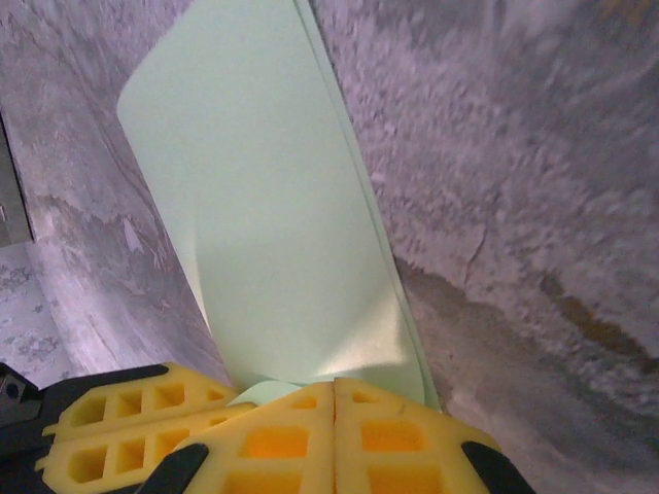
Input: Could you estimate how far the sheet located at (278, 237) is from the fingertips of the gripper?
Options: 0.8 in | 0.5 in | 1.1 in | 1.6 in
Output: 1.6 in
